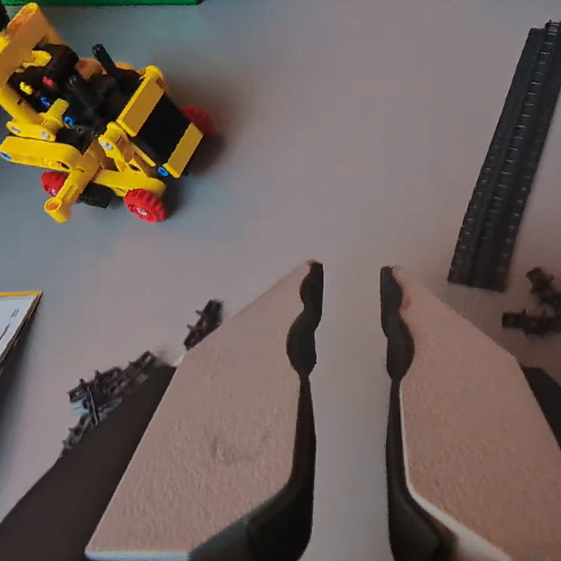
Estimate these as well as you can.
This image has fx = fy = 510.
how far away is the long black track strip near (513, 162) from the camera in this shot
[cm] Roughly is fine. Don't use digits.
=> twenty centimetres
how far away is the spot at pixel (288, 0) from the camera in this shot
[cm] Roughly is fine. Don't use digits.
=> thirty centimetres
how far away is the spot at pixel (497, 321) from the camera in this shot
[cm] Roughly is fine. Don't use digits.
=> seventeen centimetres
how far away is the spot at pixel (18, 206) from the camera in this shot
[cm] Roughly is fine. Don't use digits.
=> twenty-seven centimetres
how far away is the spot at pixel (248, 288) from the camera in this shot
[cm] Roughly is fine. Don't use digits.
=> twenty-one centimetres
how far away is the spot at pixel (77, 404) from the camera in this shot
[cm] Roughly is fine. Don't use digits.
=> twenty-one centimetres
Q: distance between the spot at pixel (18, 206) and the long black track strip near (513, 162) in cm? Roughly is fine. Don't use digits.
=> twenty-three centimetres
